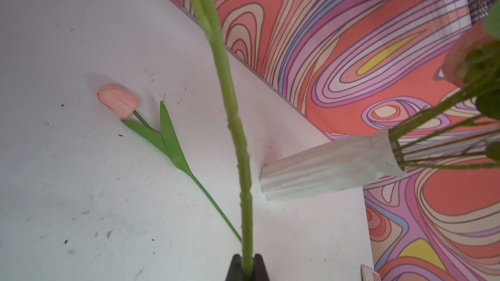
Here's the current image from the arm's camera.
Q1. If you stood in front of the camera looking at it, would the white vase near x=350, y=162 be on your left?
A1. yes

Q2. If an opening were sized for the white vase near x=350, y=162 but the peach tulip near x=117, y=98 needed to pass through, would it be too wide or too narrow?
A2. too wide

Q3. In Hebrew reading order, which of the green stem near x=193, y=177 or the pink bloom near x=475, y=38 would be read first?
A3. the pink bloom

Q4. Suppose the pink bloom near x=475, y=38 is dragged straight away from the peach tulip near x=117, y=98. Which way does it move in the camera's view, left or right?
A4. right

Q5. Turn the picture a quarter turn counterclockwise: would the green stem near x=193, y=177 be above or below the white vase near x=350, y=162?
A5. below

Q6. Sweeping your eyes across from the right edge, would the peach tulip near x=117, y=98 be seen after or before the midpoint?
A6. after

